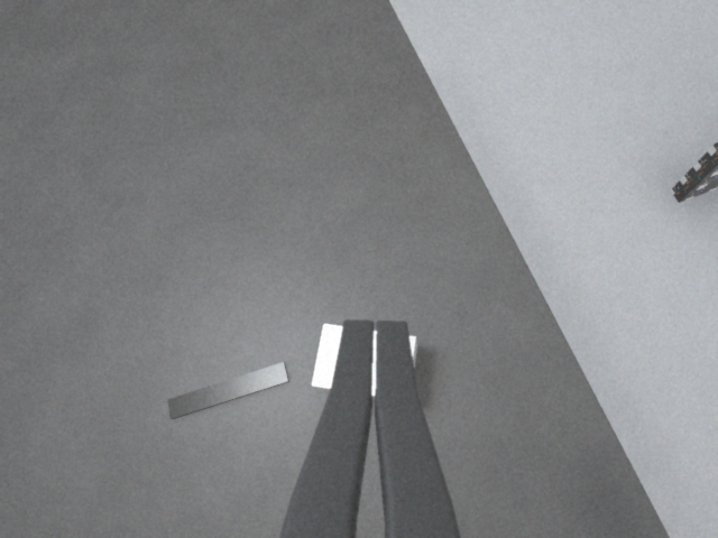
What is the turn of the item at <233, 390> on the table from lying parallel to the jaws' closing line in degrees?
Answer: 18 degrees.
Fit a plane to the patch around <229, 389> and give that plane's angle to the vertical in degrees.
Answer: 90 degrees.
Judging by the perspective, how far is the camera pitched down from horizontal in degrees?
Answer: 69 degrees.
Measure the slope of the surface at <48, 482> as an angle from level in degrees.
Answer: 0 degrees.
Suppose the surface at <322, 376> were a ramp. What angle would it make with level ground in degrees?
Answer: 0 degrees.
